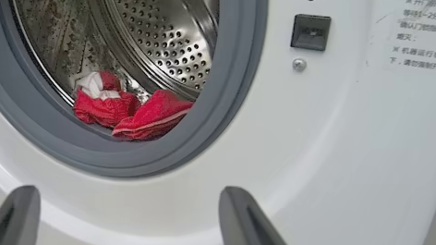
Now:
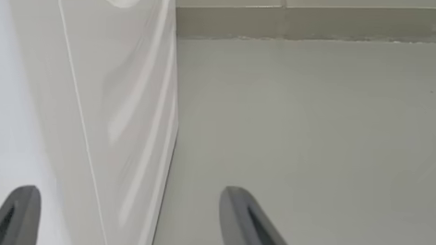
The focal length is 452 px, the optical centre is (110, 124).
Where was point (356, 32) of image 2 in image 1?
out of view
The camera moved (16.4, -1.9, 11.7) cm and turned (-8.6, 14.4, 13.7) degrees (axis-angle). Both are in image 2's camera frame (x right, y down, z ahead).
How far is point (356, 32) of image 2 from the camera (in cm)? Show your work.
In image 1: out of view, so can't triangulate
Estimated depth ≈ 81.3 cm
